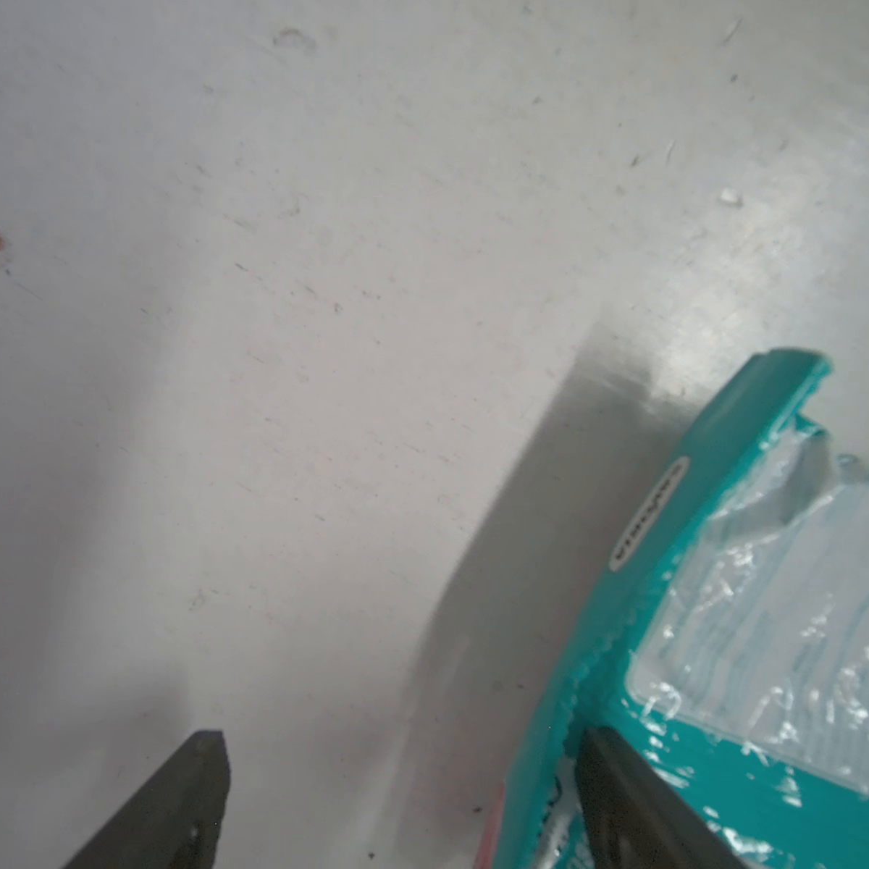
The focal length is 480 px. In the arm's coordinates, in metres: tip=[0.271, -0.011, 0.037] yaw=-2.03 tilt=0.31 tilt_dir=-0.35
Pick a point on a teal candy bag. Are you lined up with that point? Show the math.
Teal candy bag: pixel (817, 639)
Going straight down, the gripper lands at: (384, 687)
Offset right in the image ≈ 0.081 m
Offset up in the image ≈ 0.020 m
Image right, in the arm's axes = (cos(yaw), sin(yaw)) = (cos(-2.03), sin(-2.03)) = (-0.443, -0.896)
Image up, in the arm's axes = (-sin(yaw), cos(yaw)) = (0.896, -0.443)
Move = offset right × image right + offset up × image up = 0.081 × (-0.443, -0.896) + 0.020 × (0.896, -0.443) = (-0.018, -0.081) m
New position = tip + move = (0.271, -0.011) + (-0.018, -0.081) = (0.253, -0.092) m
Distance to move = √((-0.018)² + (-0.081)²) = 0.083 m
Lined up (within 0.02 m)? 0.083 ≥ 0.02, so no
